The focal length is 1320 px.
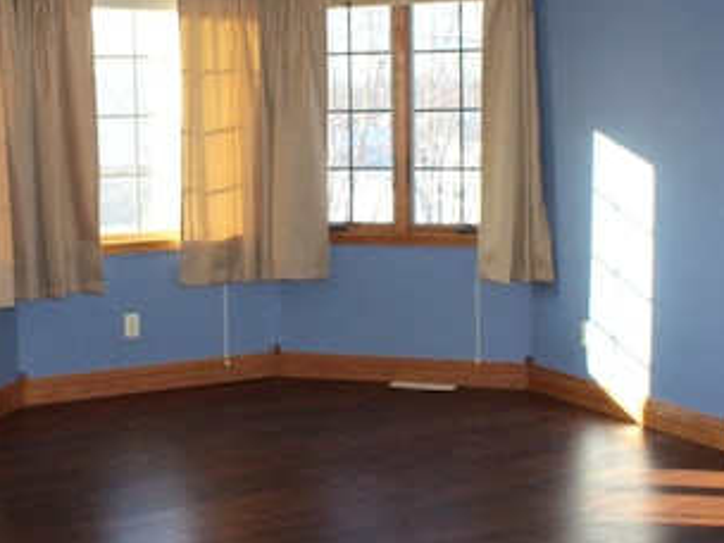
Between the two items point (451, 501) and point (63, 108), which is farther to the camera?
point (63, 108)

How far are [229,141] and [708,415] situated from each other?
2645 mm

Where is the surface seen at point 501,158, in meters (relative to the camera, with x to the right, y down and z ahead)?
(0.67, -0.54, 6.32)

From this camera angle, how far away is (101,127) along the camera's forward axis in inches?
254

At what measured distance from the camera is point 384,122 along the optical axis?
668 cm

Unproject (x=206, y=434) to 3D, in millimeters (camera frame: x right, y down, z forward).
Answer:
(-692, 722, 5832)

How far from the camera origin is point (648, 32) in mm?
5754

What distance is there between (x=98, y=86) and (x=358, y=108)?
4.30 ft

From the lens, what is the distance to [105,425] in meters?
6.01

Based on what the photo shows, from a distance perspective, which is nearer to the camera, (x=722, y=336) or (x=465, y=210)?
(x=722, y=336)

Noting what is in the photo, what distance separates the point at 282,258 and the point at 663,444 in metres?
2.10

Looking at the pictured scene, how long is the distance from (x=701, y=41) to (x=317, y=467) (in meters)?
2.37

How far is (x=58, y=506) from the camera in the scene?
4.88 meters

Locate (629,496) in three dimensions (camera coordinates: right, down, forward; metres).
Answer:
(1.00, 0.84, 4.98)

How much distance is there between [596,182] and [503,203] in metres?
0.46

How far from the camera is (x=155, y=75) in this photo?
6.56 metres

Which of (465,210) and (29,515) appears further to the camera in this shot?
(465,210)

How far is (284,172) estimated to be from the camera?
6.58 meters

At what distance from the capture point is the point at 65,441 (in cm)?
573

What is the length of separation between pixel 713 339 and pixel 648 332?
0.38 meters

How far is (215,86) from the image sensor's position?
650 cm
